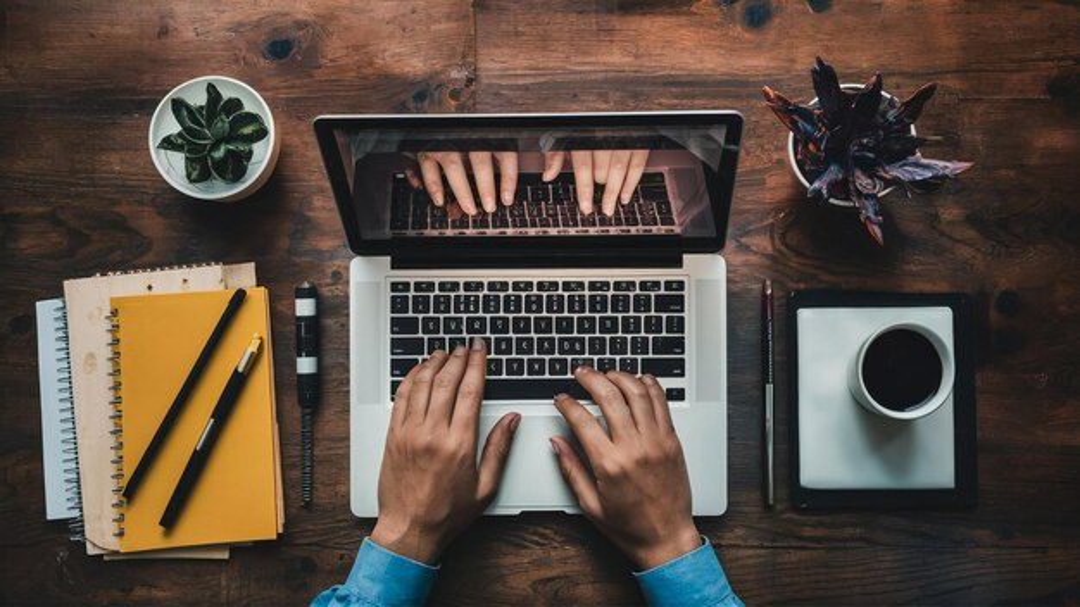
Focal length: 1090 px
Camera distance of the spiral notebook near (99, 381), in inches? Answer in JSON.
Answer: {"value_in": 41.0}
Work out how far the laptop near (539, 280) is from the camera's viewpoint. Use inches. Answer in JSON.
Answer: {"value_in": 39.7}
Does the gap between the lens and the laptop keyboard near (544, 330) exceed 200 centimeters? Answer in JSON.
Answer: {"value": false}
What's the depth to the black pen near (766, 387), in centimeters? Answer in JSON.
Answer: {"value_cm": 102.8}
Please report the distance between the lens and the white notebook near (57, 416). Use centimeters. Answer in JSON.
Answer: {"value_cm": 105.4}
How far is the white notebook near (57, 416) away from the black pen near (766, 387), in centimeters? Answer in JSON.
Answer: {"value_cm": 68.1}
